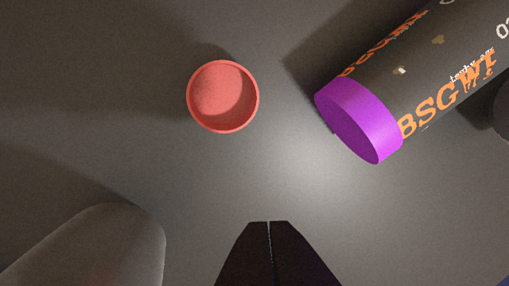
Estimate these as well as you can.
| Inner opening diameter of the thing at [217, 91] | 4 cm |
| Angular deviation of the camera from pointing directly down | 21 degrees |
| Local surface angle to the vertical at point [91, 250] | 5 degrees |
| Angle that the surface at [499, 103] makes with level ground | 90 degrees |
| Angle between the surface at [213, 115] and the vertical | 90 degrees |
